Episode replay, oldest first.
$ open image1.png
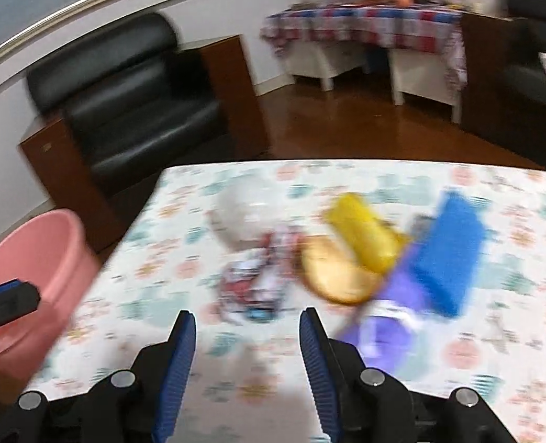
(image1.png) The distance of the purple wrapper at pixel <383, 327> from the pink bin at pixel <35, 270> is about 46 centimeters.
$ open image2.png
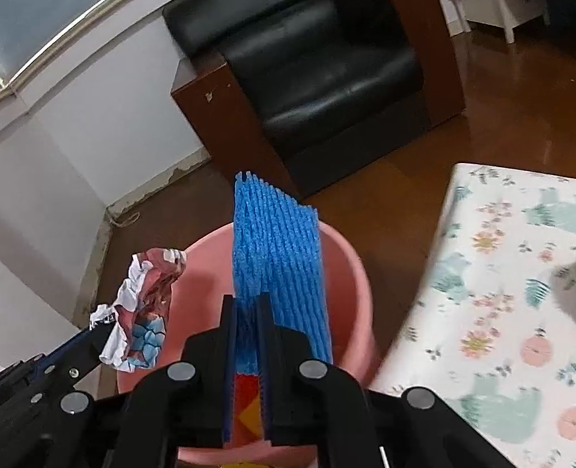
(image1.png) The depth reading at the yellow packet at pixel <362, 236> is 23 centimeters.
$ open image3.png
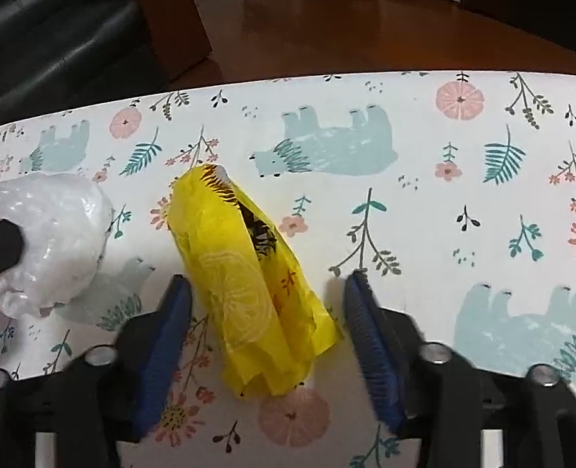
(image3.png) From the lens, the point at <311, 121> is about 17 centimeters away.
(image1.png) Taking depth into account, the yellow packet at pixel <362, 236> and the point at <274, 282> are 8 centimeters apart.
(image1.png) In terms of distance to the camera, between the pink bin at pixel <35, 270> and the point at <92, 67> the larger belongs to the point at <92, 67>.
